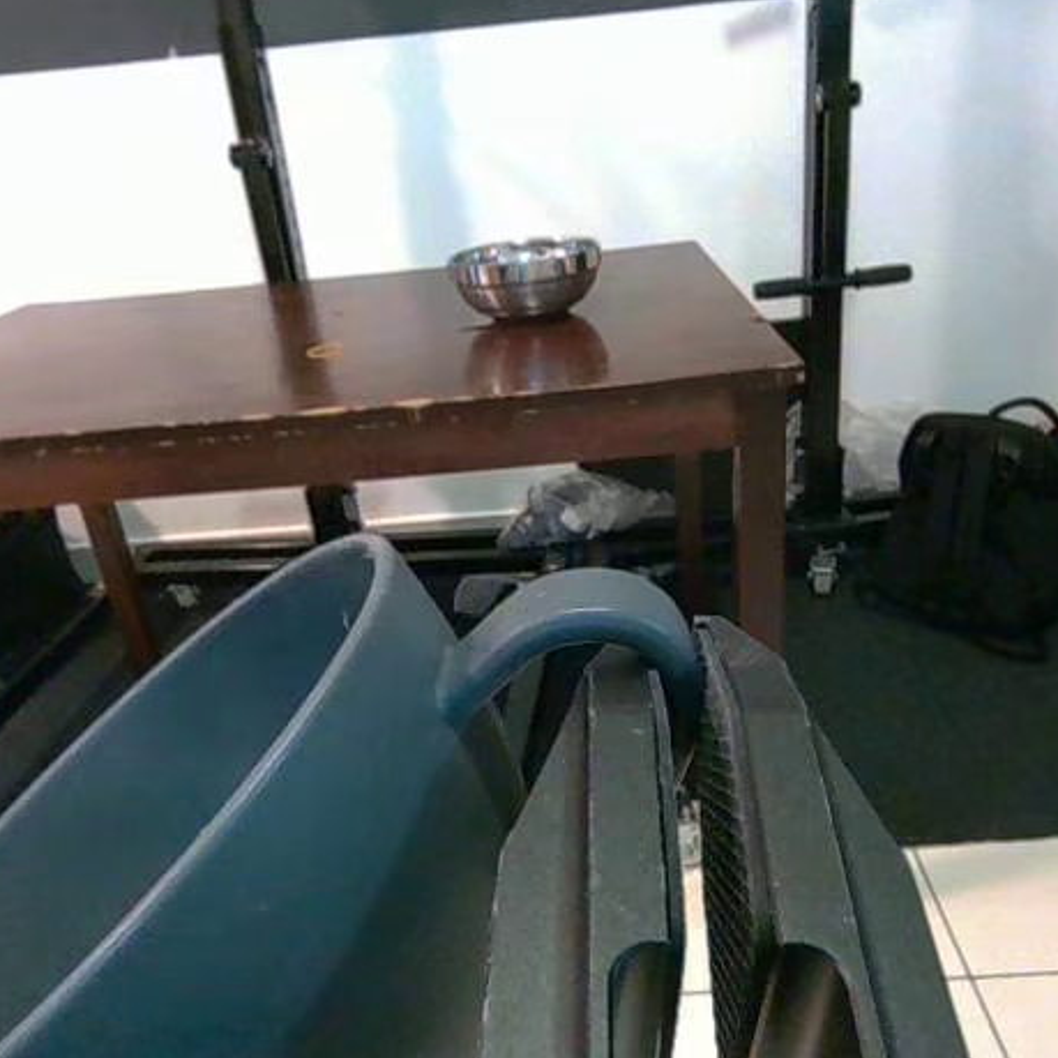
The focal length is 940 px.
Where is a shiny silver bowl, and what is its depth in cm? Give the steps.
Location: (524, 277)
Endpoints: (457, 287), (597, 272)
Apparent size = sqrt((597 - 457)^2 + (287 - 272)^2) = 141 px
Physical size ≈ 14.0 cm
Distance = focal length * physical size / apparent size = 940 * 14.0 / 141 = 93.3 cm
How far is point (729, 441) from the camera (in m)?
0.757
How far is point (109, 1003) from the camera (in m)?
0.081
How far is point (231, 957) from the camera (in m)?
0.085
